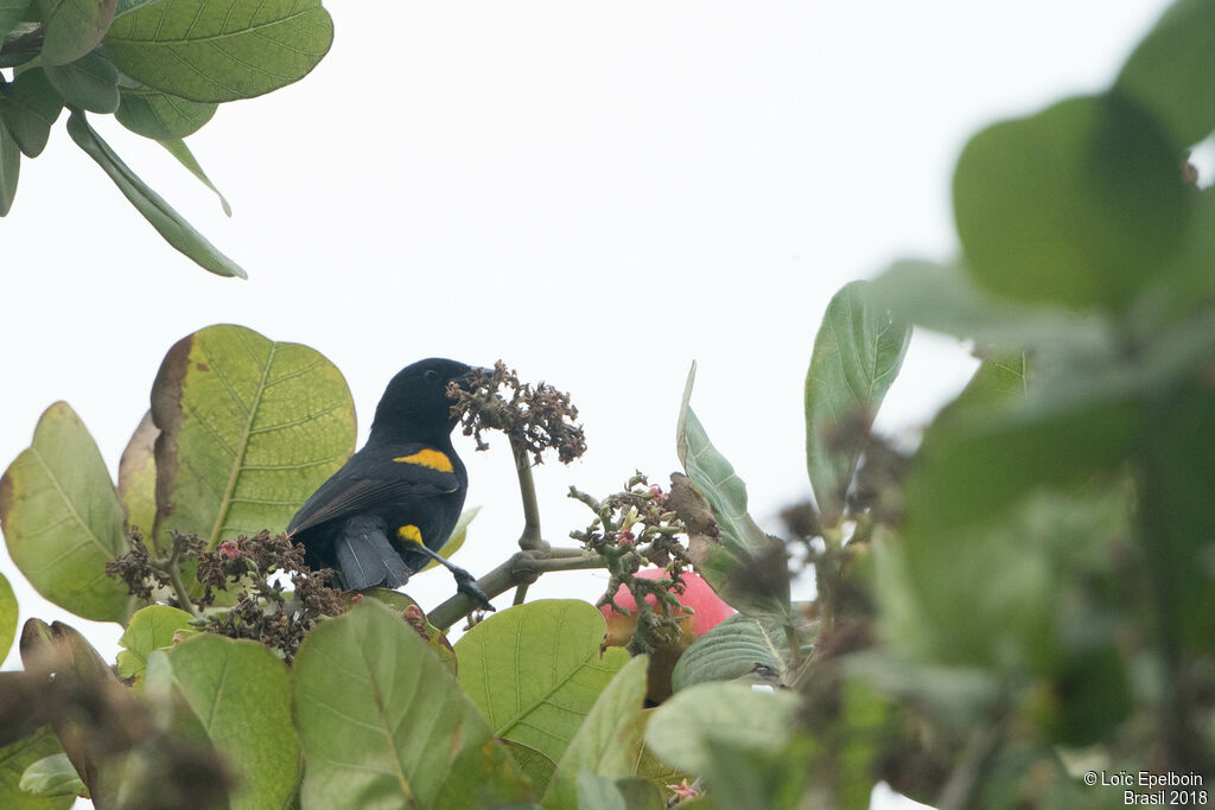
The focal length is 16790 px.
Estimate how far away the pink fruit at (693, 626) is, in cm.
951.8
